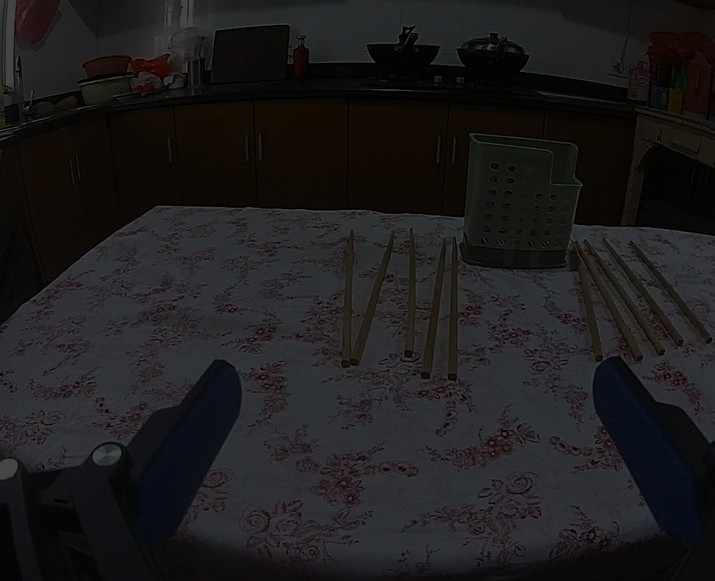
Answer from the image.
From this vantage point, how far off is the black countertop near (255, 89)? It's about 155.3 cm away.
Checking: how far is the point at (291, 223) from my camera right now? Depth: 58.6 cm.
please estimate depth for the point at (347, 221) Depth: 59.5 cm.
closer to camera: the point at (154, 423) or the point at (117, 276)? The point at (154, 423), I think.
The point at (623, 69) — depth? Estimated at 167.7 cm.
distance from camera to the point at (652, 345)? The point at (652, 345) sits about 31.9 cm away.
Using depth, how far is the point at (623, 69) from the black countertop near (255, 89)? I get 184.3 cm.
